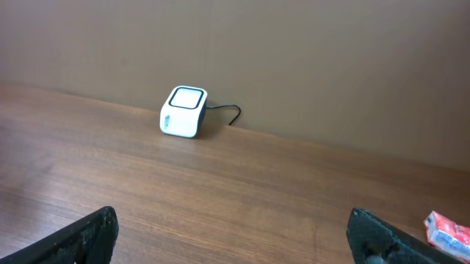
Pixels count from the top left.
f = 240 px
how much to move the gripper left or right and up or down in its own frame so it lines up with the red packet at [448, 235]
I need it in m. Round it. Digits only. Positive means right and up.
(0.29, -0.19)
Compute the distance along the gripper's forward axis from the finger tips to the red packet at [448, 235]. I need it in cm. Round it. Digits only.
17
